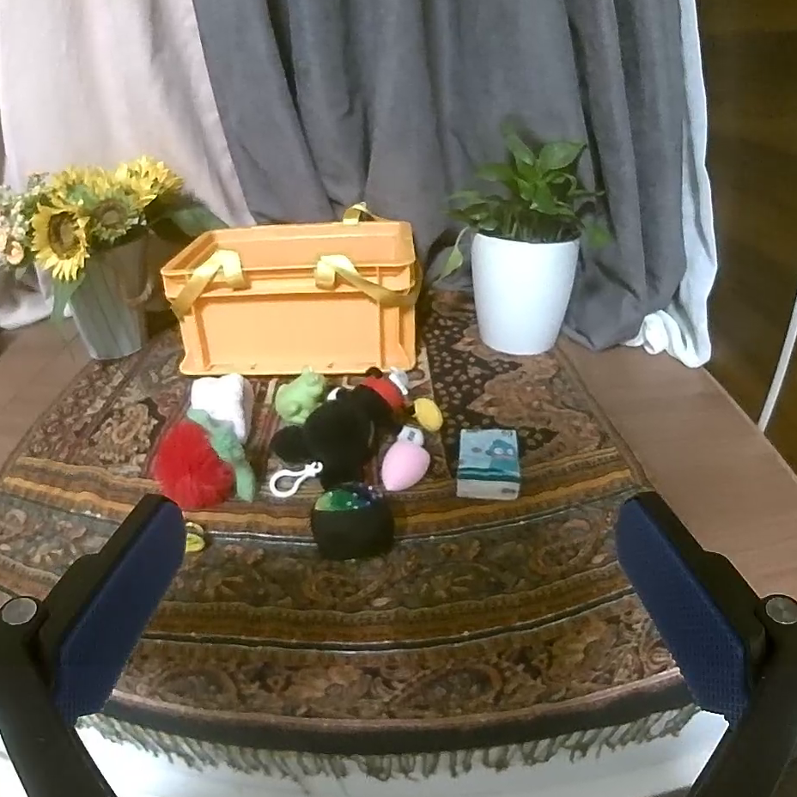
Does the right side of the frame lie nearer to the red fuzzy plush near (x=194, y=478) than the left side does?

No.

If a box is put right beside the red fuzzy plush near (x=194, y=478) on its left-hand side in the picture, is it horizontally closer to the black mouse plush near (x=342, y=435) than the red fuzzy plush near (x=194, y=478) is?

No.

